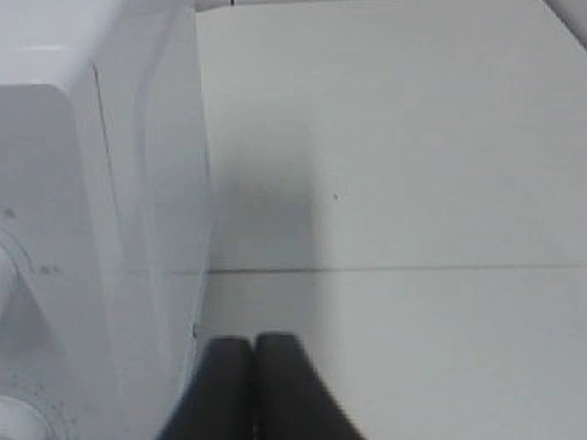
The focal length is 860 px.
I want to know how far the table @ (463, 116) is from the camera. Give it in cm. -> Estimated at 78.4 centimetres.
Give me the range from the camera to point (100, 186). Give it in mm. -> Somewhere near 284 millimetres.
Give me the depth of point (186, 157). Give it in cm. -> I'd estimate 47.6 centimetres.
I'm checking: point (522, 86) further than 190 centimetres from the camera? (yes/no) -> No.
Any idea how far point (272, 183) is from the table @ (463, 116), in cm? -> approx 20.6 centimetres
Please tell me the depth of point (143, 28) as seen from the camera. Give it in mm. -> It's 356 millimetres away.
